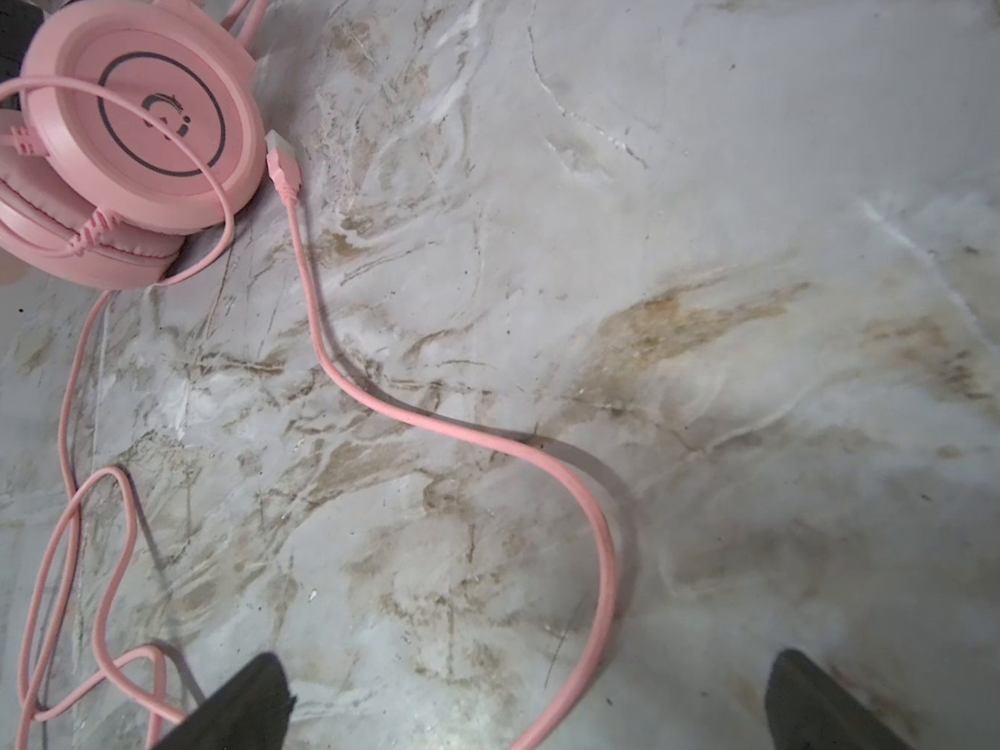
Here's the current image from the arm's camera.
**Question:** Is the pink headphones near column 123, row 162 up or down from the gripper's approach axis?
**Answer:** up

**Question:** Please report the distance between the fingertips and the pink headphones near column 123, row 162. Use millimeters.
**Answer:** 310 mm

